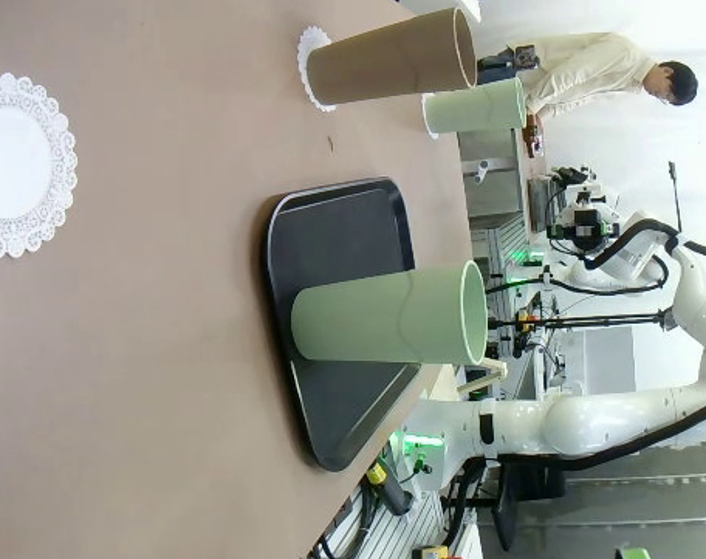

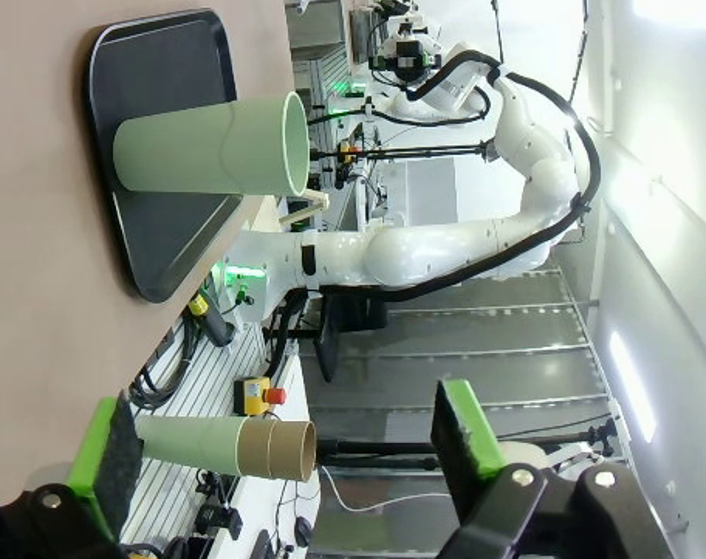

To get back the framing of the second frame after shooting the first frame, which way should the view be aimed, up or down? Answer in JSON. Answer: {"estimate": "down"}
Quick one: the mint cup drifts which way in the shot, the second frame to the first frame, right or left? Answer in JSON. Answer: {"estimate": "right"}
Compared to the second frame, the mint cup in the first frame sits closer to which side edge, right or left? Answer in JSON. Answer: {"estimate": "right"}
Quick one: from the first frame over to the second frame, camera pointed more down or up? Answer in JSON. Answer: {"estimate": "down"}
